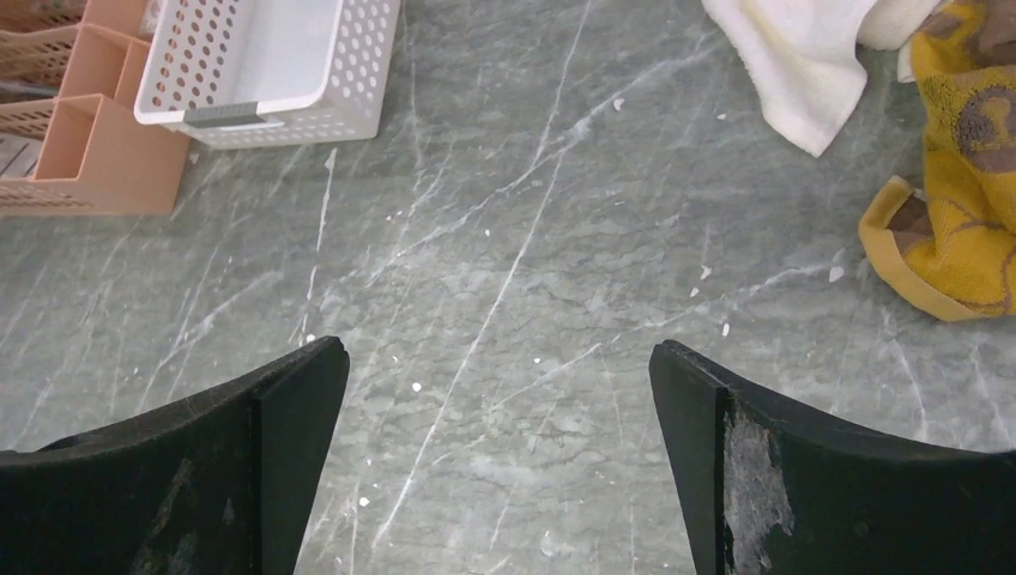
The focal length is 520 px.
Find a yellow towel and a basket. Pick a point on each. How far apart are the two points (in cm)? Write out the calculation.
Yellow towel: pixel (939, 244), depth ~ 27.7 cm
Basket: pixel (266, 71), depth ~ 53.2 cm
Gap across the image ~ 52.6 cm
Depth gap = 53.2 - 27.7 = 25.5 cm
Straight-line distance = sqrt(gap across the image**2 + depth gap**2) = sqrt(52.6**2 + 25.5**2) = 58.5 cm
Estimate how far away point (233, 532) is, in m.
0.090
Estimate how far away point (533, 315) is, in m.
0.382
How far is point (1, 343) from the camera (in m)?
0.573
